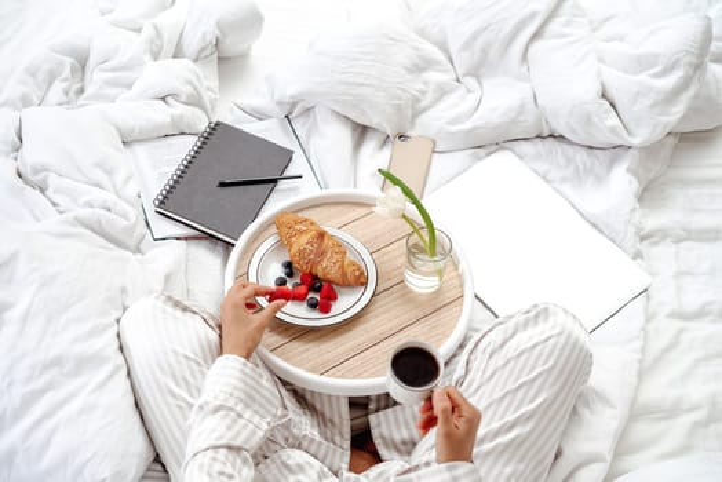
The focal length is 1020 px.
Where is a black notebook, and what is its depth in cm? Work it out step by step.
Location: (215, 167)
Opposite edges: (175, 219), (272, 142)
Apparent size = sqrt((272 - 175)^2 + (219 - 142)^2) = 124 px
Physical size: about 20.6 cm
Depth = focal length * physical size / apparent size = 1020 * 20.6 / 124 = 169.5 cm
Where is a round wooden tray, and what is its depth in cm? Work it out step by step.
Location: (371, 325)
Opposite edges: (228, 265), (465, 331)
Apparent size = sqrt((465 - 228)^2 + (331 - 265)^2) = 246 px
Physical size: about 36.3 cm
Depth = focal length * physical size / apparent size = 1020 * 36.3 / 246 = 150.5 cm
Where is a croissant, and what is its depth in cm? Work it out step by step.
Location: (317, 251)
Opposite edges: (276, 216), (361, 285)
Apparent size = sqrt((361 - 276)^2 + (285 - 216)^2) = 109 px
Physical size: about 16.2 cm
Depth = focal length * physical size / apparent size = 1020 * 16.2 / 109 = 151.6 cm
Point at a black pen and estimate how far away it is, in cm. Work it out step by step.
Location: (256, 181)
Opposite edges: (217, 185), (302, 175)
Apparent size = sqrt((302 - 217)^2 + (185 - 175)^2) = 86 px
Physical size: about 14.4 cm
Depth = focal length * physical size / apparent size = 1020 * 14.4 / 86 = 170.8 cm
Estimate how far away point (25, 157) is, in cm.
166.9
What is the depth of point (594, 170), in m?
1.830
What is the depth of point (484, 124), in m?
1.832
